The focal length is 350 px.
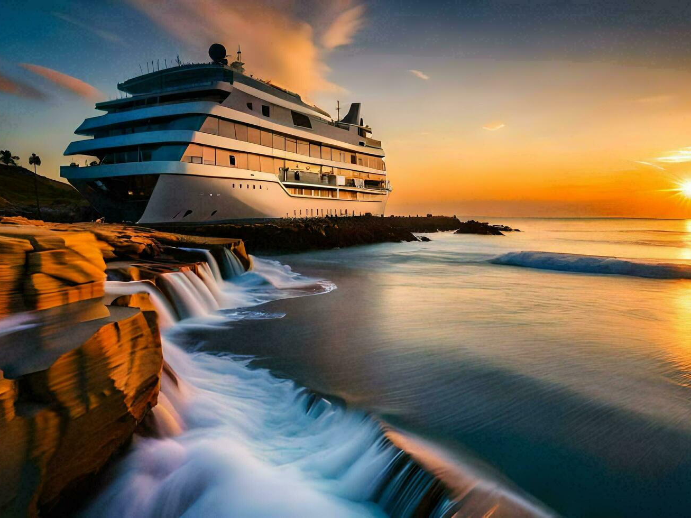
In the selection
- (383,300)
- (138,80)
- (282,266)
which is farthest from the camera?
(138,80)

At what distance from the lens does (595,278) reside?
13.8 m

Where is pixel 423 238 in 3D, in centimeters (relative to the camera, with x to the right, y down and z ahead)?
(776, -201, 3488)

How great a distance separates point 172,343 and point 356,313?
3.96 m

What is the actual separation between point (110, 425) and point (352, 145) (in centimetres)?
3927

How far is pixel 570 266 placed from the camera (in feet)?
54.0

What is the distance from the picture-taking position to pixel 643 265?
1490cm

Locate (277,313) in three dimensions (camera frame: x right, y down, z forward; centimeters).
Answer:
(-155, 125, 814)

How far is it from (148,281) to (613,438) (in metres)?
7.32

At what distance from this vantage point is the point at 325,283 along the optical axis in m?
12.5

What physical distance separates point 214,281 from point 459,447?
8.12 meters

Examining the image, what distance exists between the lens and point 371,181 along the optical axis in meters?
44.0

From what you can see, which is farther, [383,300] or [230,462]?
[383,300]

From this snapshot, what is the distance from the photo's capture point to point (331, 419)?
143 inches

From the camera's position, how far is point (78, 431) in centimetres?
222

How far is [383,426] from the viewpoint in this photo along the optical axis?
3.36 metres

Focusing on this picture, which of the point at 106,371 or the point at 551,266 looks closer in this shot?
the point at 106,371

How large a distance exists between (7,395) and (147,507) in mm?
1289

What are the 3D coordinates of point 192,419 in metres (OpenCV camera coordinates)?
(-1.51, 1.59, 3.55)

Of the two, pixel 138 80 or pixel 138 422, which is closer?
pixel 138 422

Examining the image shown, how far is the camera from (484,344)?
233 inches

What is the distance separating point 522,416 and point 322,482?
2.15 metres

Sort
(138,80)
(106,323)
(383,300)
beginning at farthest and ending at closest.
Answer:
(138,80) → (383,300) → (106,323)
